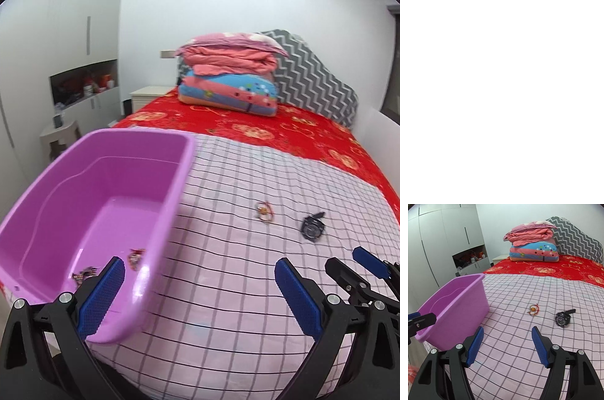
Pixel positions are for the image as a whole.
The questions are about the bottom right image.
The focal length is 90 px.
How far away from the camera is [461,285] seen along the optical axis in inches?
18.63

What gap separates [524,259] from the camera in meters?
1.08

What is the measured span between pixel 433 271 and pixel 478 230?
1.52m

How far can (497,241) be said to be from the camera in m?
1.90

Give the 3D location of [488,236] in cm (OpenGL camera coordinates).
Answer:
(-43.8, 165.6, -190.1)

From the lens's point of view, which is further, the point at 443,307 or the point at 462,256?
the point at 462,256

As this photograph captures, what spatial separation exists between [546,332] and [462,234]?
222.9 cm

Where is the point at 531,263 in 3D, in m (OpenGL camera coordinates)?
(0.307, 0.464, -1.017)

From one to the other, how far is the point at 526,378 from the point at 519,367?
0.143ft

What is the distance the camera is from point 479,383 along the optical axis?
0.658ft

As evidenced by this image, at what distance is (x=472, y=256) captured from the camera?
2.10m

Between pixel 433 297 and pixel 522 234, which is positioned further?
pixel 522 234

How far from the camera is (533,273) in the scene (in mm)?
755

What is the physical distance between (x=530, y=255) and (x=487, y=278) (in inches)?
23.40

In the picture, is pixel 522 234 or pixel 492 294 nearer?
pixel 492 294

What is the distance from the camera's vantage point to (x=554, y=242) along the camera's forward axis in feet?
3.05

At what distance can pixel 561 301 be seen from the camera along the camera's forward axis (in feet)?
1.40

